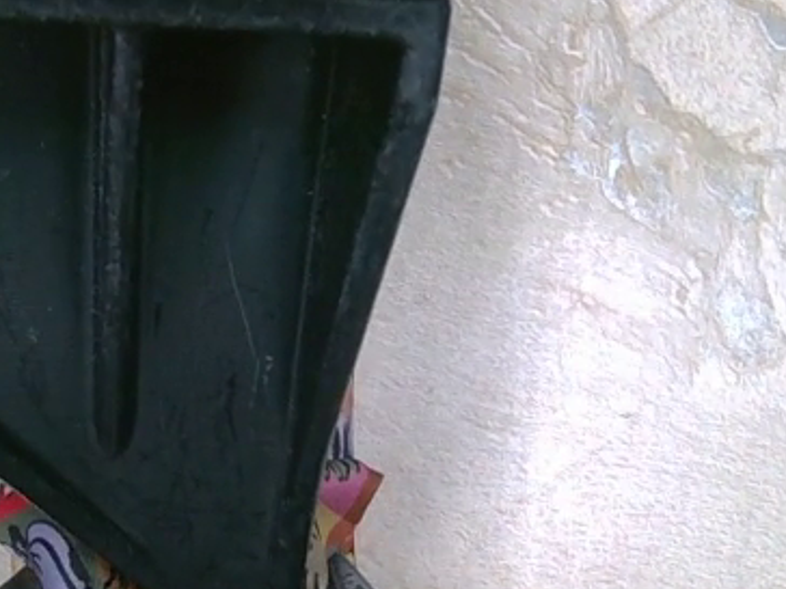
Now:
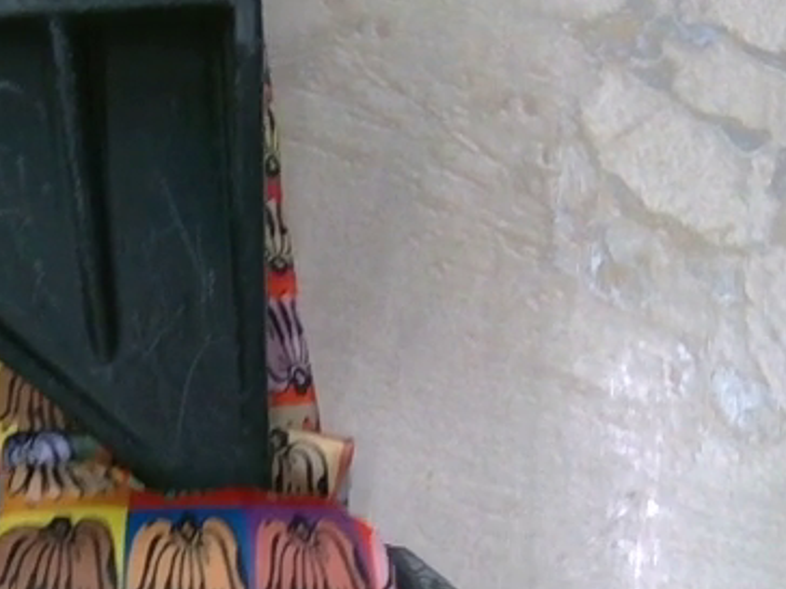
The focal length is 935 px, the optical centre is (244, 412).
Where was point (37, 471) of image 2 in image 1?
moved
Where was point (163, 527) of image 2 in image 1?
moved
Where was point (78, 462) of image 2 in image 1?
moved
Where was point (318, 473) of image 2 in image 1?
moved
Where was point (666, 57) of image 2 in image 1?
out of view
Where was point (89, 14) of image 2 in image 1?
moved
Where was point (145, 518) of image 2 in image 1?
moved
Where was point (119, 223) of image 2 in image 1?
moved
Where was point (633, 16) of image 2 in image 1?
out of view
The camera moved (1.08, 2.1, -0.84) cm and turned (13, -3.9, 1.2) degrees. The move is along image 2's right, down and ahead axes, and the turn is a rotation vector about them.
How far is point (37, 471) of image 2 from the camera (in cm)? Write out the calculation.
Match in image 1: it moved, so can't triangulate
Estimated depth ≈ 14.0 cm
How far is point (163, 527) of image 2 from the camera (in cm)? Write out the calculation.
Match in image 1: it moved, so can't triangulate
Estimated depth ≈ 12.3 cm
